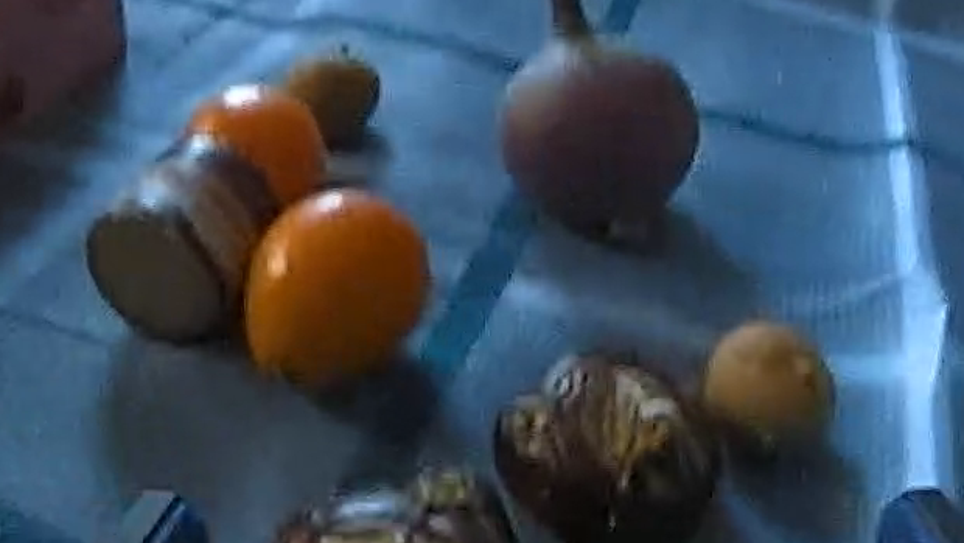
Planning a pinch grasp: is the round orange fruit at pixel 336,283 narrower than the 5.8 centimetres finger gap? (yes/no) yes
